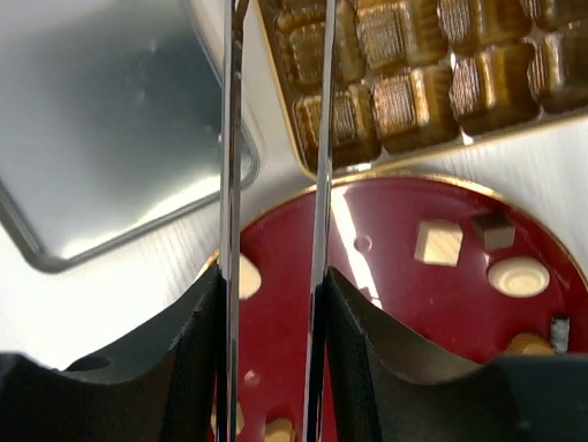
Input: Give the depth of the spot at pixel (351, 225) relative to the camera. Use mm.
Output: 313 mm.
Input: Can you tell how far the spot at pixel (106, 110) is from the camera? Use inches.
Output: 11.7 in.
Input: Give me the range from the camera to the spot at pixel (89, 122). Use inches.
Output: 11.8 in.
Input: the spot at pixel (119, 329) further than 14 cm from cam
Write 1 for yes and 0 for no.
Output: 1
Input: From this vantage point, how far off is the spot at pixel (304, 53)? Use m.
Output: 0.272 m.
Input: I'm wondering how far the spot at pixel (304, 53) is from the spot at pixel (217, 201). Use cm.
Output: 11.3 cm.
